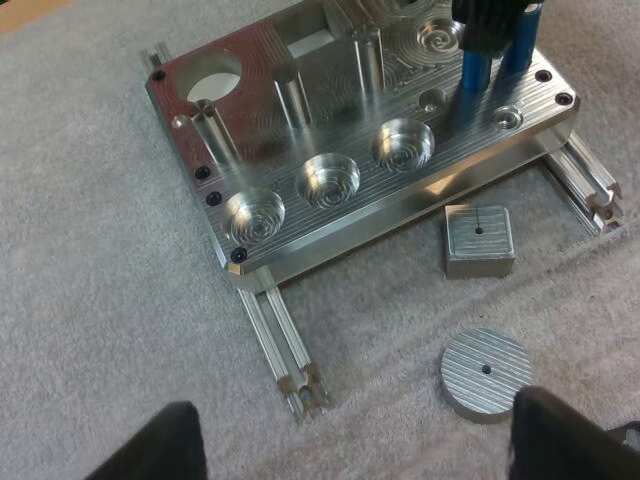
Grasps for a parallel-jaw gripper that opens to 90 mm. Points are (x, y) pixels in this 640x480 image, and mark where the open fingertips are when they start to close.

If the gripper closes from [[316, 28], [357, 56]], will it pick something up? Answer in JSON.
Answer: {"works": false, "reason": "finger_hits_object"}

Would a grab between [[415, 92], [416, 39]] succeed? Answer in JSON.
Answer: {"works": false, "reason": "misses"}

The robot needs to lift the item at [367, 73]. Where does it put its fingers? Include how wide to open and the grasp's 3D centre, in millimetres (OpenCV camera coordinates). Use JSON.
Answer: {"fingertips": [[348, 52], [389, 85]], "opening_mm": 40, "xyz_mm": [24, -118, 394]}

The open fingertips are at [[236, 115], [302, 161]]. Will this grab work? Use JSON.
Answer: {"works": false, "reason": "misses"}

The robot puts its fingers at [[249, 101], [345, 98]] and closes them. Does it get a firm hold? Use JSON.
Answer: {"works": true}

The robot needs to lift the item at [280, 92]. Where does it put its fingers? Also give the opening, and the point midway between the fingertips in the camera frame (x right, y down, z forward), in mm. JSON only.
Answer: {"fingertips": [[266, 113], [323, 96]], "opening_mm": 38, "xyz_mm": [-24, -93, 391]}

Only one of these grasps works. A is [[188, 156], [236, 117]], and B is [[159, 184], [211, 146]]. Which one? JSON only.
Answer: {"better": "A", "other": "finger_hits_object"}

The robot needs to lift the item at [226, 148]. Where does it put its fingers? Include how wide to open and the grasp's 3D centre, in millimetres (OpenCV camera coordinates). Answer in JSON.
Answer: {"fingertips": [[190, 152], [243, 126]], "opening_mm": 38, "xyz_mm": [-73, -71, 387]}

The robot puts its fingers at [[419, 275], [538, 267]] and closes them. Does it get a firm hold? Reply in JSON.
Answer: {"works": true}

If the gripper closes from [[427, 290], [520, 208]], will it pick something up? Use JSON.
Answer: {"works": true}

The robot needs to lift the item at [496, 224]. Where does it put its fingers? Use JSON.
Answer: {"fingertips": [[431, 257], [521, 237]]}

